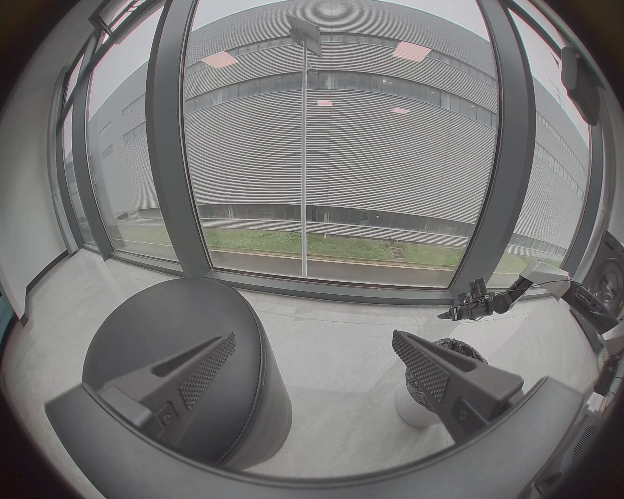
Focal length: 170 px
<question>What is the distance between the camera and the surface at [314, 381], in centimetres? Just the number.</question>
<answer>48.0</answer>
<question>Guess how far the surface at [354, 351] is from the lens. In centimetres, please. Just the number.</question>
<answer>57.9</answer>
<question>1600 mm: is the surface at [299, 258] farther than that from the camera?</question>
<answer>No</answer>
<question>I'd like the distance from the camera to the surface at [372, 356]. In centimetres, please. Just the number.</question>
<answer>55.6</answer>
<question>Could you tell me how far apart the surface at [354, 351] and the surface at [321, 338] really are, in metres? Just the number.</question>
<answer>0.139</answer>
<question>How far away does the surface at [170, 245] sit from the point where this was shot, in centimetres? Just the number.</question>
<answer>90.3</answer>
